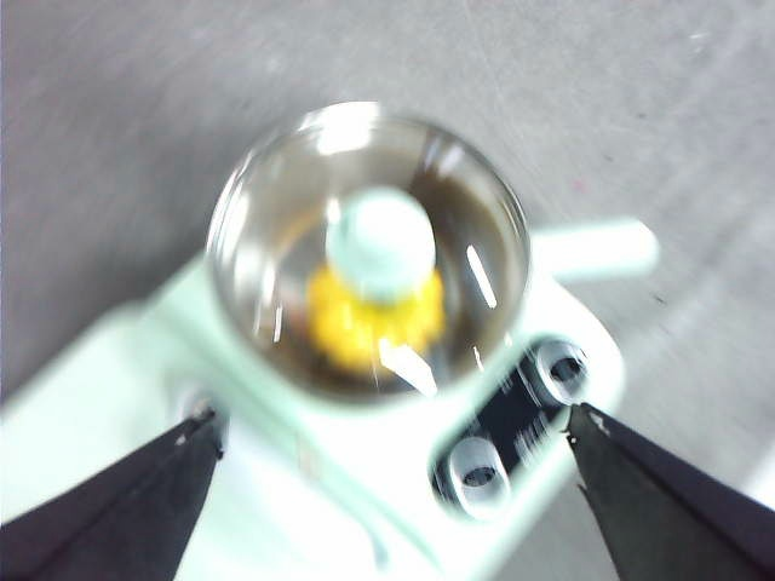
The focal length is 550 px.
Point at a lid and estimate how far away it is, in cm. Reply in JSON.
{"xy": [367, 245], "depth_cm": 22.5}
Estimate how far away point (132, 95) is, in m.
0.419
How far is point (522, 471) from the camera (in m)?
0.333
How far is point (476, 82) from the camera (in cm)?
45.7
